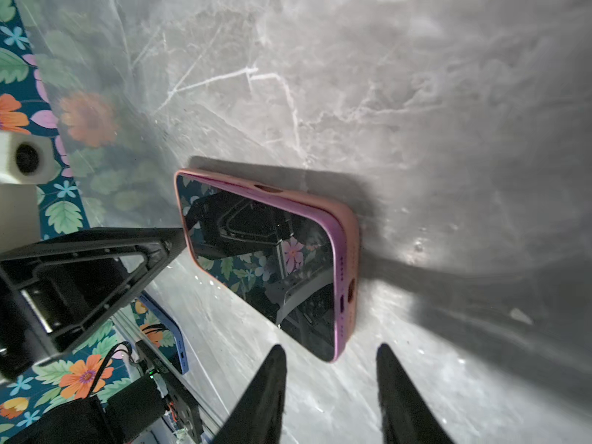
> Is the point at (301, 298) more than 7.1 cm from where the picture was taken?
Yes.
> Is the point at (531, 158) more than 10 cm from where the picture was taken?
No.
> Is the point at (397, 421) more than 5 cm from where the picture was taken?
Yes.
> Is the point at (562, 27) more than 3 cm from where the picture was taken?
Yes.
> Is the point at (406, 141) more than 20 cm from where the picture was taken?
No.
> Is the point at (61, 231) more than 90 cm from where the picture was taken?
No.
